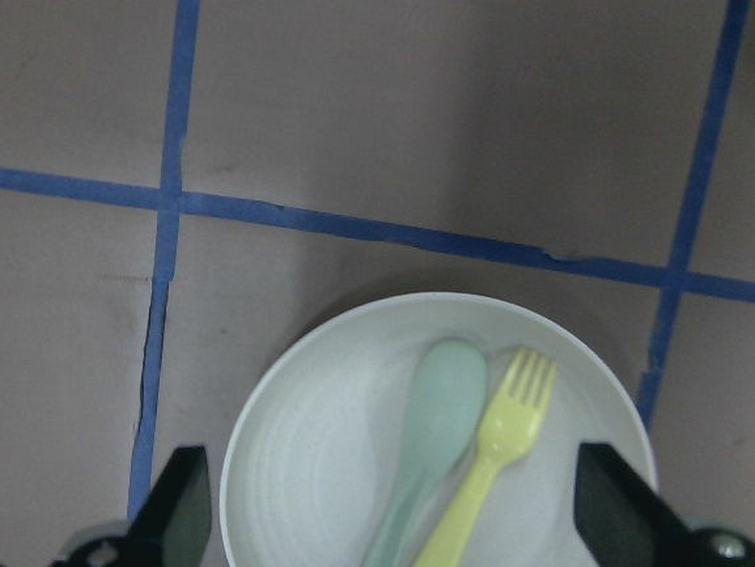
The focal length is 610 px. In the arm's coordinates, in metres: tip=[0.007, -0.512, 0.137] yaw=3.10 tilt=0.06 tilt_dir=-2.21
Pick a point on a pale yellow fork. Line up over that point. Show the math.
Pale yellow fork: at (492, 458)
Going straight down, the gripper lands at: (368, 351)
Gap right in the picture ≈ 0.055 m
Gap up in the picture ≈ -0.048 m
Picture right, in the arm's axes = (cos(yaw), sin(yaw)) = (cos(3.10), sin(3.10)) = (-0.999, 0.042)
Picture up, in the arm's axes = (-sin(yaw), cos(yaw)) = (-0.042, -0.999)
Move = gap right × picture right + gap up × picture up = 0.055 × (-0.999, 0.042) + (-0.048) × (-0.042, -0.999) = (-0.053, 0.050) m
Target = tip + move = (0.007, -0.512) + (-0.053, 0.050) = (-0.046, -0.462) m
Distance to move = √((-0.053)² + 0.050²) = 0.073 m
Lined up already (within 0.02 m)? 0.073 ≥ 0.02, so no
